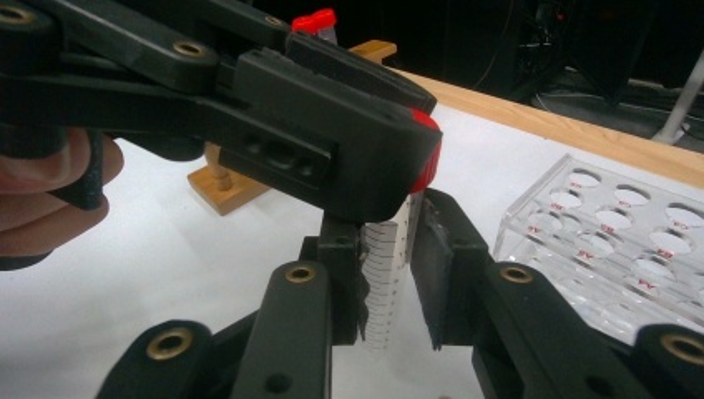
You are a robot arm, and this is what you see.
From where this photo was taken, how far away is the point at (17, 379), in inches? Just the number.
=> 8.8
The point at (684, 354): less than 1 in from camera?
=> no
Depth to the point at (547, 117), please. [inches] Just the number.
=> 17.5
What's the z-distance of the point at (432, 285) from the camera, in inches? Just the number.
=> 3.7
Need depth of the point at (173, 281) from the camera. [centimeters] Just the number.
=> 27.2
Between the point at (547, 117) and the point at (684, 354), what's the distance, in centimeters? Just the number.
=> 44.6
